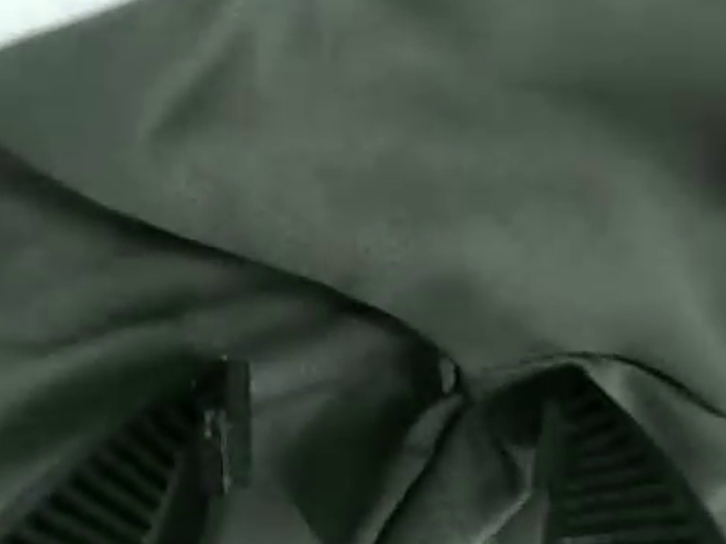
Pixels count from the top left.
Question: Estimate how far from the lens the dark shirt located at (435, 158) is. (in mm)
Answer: 125 millimetres.

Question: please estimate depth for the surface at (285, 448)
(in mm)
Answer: Roughly 146 millimetres.

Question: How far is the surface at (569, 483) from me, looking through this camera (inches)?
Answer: 4.0 inches or so.

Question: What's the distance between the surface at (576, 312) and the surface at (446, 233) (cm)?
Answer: ~2.4 centimetres

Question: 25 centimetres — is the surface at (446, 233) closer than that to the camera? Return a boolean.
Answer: true

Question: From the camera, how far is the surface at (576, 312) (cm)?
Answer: Depth: 13.3 centimetres.

